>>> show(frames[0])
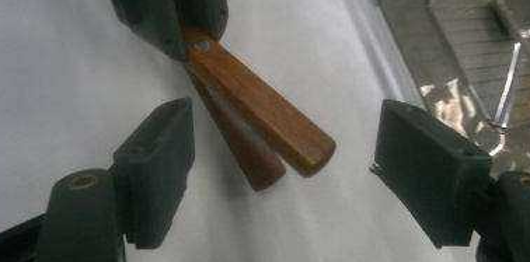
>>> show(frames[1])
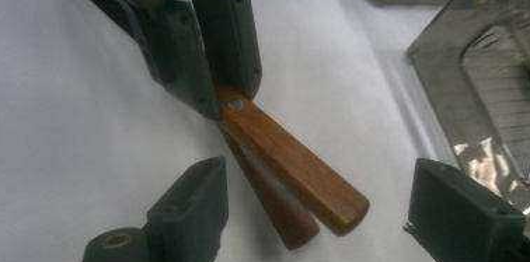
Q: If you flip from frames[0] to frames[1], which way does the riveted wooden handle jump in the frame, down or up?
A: down
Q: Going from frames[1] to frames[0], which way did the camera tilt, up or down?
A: down
